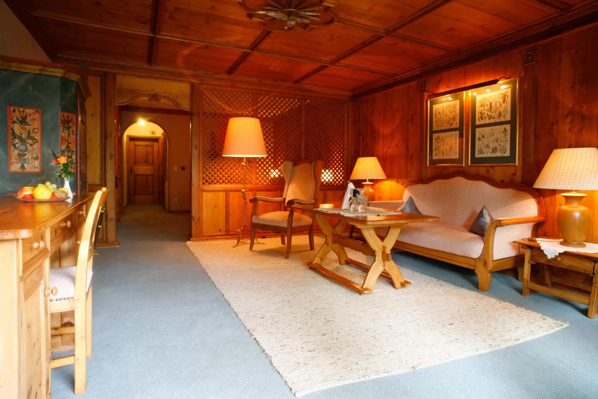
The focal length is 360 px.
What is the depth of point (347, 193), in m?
3.287
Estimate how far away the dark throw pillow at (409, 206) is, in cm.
404.3
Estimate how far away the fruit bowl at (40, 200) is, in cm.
185.2
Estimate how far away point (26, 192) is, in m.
1.894
